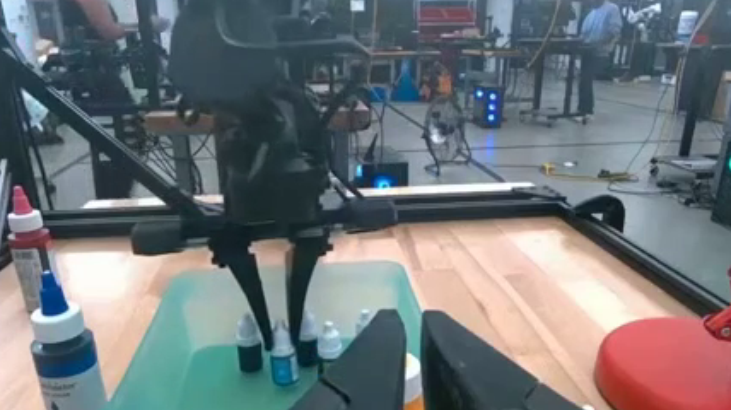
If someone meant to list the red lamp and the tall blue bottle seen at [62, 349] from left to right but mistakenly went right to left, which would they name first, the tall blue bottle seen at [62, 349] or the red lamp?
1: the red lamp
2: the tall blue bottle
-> 1
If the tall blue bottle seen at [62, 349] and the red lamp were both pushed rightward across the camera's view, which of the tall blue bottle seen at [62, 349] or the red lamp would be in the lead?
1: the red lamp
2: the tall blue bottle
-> 1
